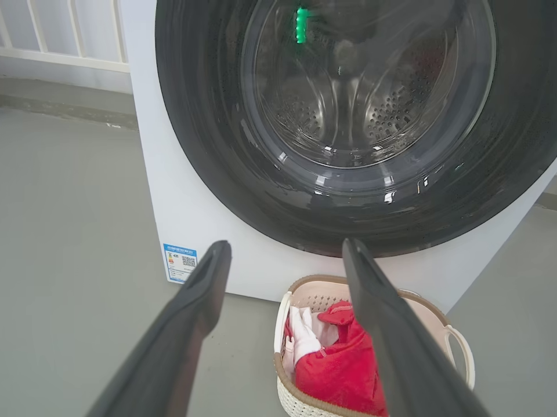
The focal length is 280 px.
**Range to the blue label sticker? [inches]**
22.3

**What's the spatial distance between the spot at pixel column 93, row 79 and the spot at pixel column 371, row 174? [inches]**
51.1

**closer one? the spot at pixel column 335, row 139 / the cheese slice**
Cheese slice not visible.

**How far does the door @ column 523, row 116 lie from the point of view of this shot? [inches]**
13.3

